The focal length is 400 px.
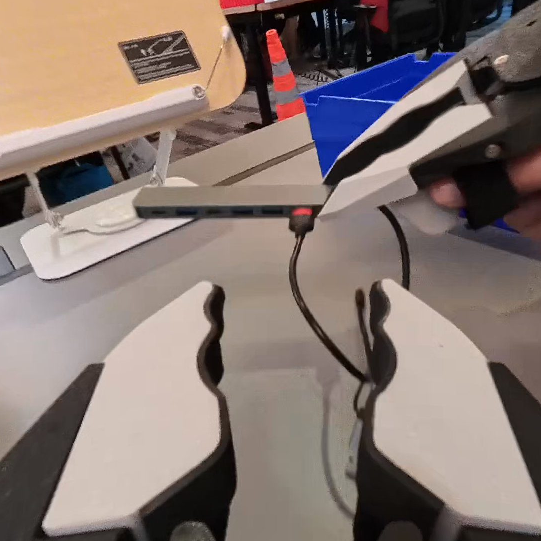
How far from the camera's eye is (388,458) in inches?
2.56

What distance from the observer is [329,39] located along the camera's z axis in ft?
16.869

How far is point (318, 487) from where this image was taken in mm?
195

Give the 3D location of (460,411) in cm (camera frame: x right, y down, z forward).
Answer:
(3.8, 2.8, 7.3)

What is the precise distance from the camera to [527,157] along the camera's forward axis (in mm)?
180

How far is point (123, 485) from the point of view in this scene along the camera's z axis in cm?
6.4

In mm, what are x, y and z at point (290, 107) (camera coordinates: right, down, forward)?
(115, -745, 2000)

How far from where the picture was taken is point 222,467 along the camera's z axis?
0.223 feet

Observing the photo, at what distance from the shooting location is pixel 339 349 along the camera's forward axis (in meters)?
0.275

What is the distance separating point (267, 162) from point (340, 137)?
0.179m

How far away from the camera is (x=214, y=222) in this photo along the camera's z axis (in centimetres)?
48.5

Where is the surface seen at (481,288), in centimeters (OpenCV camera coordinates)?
(16.4, 1.6, 29.7)

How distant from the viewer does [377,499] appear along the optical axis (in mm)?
67

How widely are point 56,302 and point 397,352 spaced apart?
38.8cm
